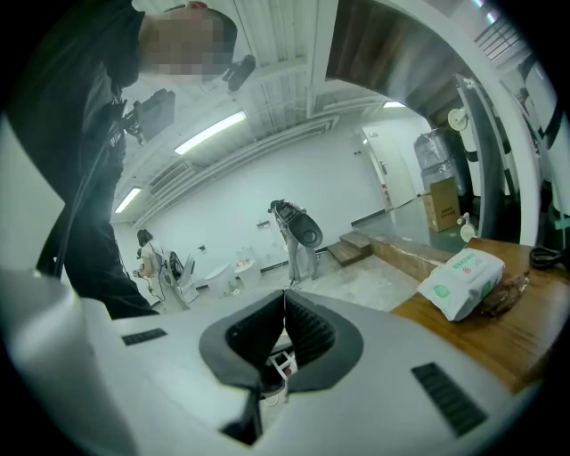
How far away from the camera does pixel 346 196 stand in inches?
110.93

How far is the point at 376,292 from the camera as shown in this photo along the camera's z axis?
1.12 metres

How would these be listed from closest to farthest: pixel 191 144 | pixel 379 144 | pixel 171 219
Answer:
pixel 191 144 → pixel 379 144 → pixel 171 219

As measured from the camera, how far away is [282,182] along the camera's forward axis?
2.92m

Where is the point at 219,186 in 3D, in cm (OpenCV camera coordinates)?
(-158.1, -99.7, 305.8)

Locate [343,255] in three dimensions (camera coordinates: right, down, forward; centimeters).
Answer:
(98.0, 46.4, 209.6)

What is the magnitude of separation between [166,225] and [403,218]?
19.048 feet

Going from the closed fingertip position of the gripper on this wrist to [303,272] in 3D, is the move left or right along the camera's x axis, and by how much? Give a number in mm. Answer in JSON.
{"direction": "right", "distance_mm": 351}

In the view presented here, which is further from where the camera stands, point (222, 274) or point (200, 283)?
point (200, 283)

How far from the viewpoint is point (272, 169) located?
2913 mm

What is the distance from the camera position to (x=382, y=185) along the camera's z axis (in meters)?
2.65

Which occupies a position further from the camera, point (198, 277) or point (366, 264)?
point (198, 277)

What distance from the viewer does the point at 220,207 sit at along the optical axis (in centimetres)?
311.0

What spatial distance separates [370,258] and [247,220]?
258.2 centimetres

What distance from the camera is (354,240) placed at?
2.22 m

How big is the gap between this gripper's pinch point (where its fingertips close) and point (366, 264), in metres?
2.03

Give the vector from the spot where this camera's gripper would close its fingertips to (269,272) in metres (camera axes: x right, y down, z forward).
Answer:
(-0.329, 0.989, 2.914)

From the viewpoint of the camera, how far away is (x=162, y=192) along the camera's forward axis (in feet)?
8.58

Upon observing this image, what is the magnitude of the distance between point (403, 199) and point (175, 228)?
605.4cm

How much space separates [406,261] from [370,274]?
0.48 metres

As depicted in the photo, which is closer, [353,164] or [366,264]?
[366,264]

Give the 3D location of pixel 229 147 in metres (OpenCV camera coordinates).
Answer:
(-1.215, -1.777, 2.629)

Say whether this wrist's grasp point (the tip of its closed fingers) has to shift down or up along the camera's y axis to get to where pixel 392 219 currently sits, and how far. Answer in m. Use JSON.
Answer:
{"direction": "up", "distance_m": 0.193}

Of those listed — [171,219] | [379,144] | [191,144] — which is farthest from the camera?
[171,219]

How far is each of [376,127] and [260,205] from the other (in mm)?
3448

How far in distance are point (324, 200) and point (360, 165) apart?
1232 millimetres

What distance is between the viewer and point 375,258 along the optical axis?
1.71 meters
